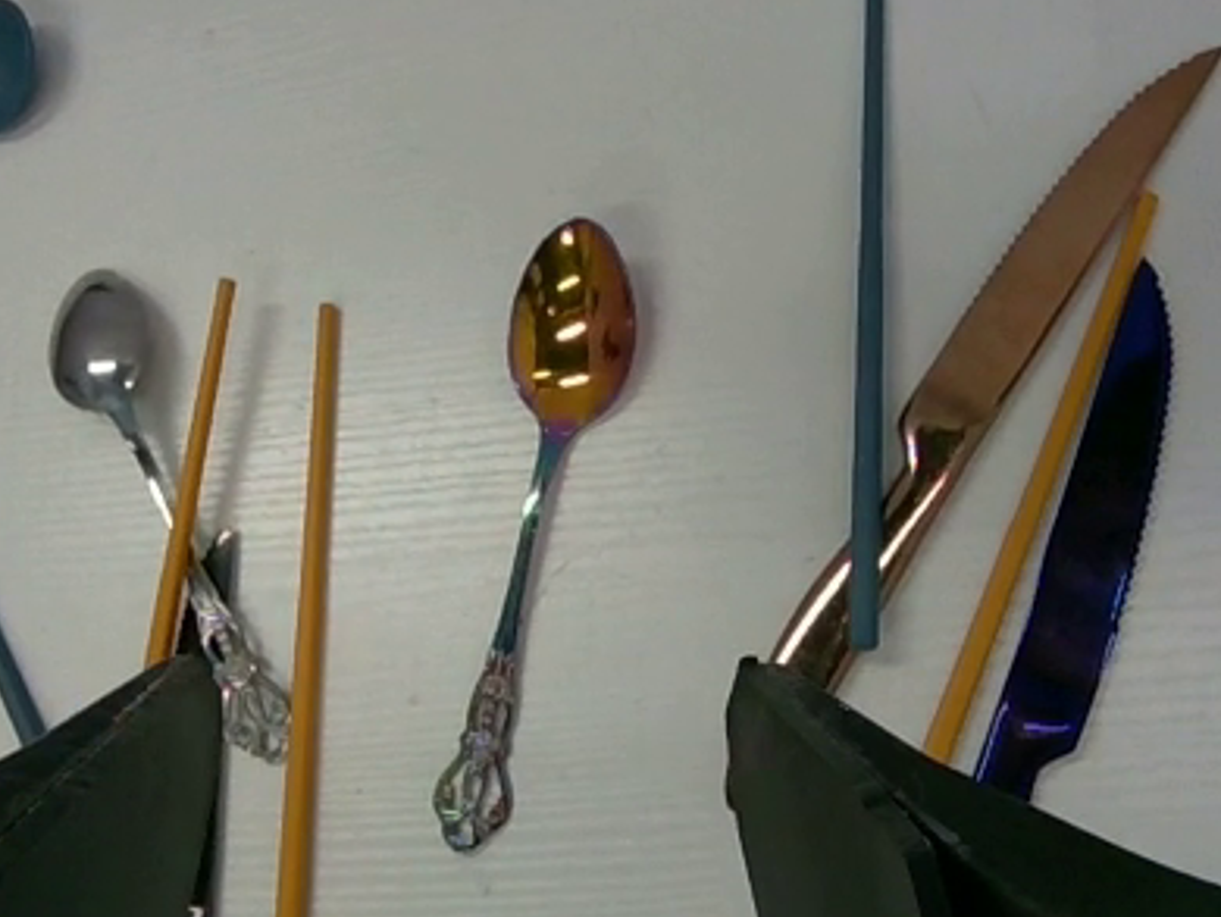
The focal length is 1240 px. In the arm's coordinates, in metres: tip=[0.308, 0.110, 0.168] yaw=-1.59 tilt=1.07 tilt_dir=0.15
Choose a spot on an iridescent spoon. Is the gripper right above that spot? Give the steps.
Iridescent spoon: at (577, 308)
Going straight down, the gripper lands at: (677, 716)
Error right in the picture ≈ -0.018 m
Error up in the picture ≈ 0.101 m
Picture right, in the arm's axes = (cos(yaw), sin(yaw)) = (cos(-1.59), sin(-1.59)) = (-0.019, -1.000)
Picture up, in the arm's axes = (-sin(yaw), cos(yaw)) = (1.000, -0.019)
Move = error right × picture right + error up × picture up = -0.018 × (-0.019, -1.000) + 0.101 × (1.000, -0.019) = (0.101, 0.016) m
Target = tip + move = (0.308, 0.110) + (0.101, 0.016) = (0.409, 0.126) m
Length of the move = √(0.101² + 0.016²) = 0.102 m
Lined up (within 0.02 m)? 0.102 ≥ 0.02, so no
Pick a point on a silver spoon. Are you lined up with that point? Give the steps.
Silver spoon: at (104, 314)
Going straight down, the gripper lands at: (677, 716)
Error right in the picture ≈ -0.163 m
Error up in the picture ≈ 0.119 m
Picture right, in the arm's axes = (cos(yaw), sin(yaw)) = (cos(-1.59), sin(-1.59)) = (-0.019, -1.000)
Picture up, in the arm's axes = (-sin(yaw), cos(yaw)) = (1.000, -0.019)
Move = error right × picture right + error up × picture up = -0.163 × (-0.019, -1.000) + 0.119 × (1.000, -0.019) = (0.122, 0.161) m
Target = tip + move = (0.308, 0.110) + (0.122, 0.161) = (0.430, 0.271) m
Length of the move = √(0.122² + 0.161²) = 0.202 m
Lined up (within 0.02 m)? 0.202 ≥ 0.02, so no
